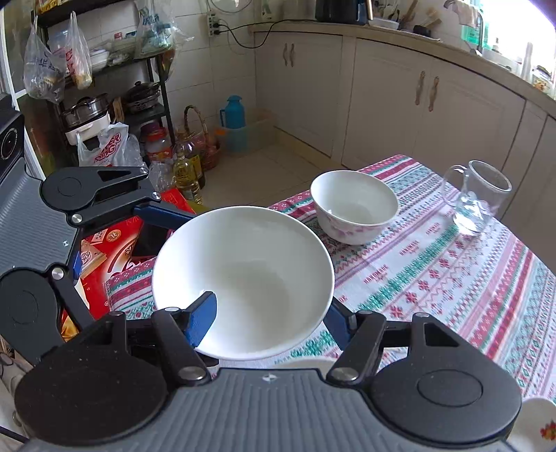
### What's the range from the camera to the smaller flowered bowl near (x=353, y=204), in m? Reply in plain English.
In camera coordinates, the smaller flowered bowl near (x=353, y=204) has a depth of 0.342 meters.

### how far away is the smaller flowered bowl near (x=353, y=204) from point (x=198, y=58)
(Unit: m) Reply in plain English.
The straight-line distance between point (x=198, y=58) and the smaller flowered bowl near (x=353, y=204) is 1.516 meters.

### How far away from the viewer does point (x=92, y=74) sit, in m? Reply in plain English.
The picture puts point (x=92, y=74) at a depth of 0.786 meters.

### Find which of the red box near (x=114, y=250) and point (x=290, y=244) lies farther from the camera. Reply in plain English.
Of the pair the red box near (x=114, y=250) and point (x=290, y=244), the one farther out is the red box near (x=114, y=250).

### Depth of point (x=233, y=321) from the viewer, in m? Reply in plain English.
Looking through the camera, point (x=233, y=321) is about 0.152 meters away.

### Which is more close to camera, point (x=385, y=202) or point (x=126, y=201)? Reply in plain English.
In the comparison between point (x=385, y=202) and point (x=126, y=201), the closer to the camera is point (x=126, y=201).

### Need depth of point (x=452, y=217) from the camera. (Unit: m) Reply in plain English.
The estimated depth of point (x=452, y=217) from the camera is 0.350 meters.

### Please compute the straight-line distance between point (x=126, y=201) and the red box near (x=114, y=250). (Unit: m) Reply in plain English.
Point (x=126, y=201) and the red box near (x=114, y=250) are 0.429 meters apart.

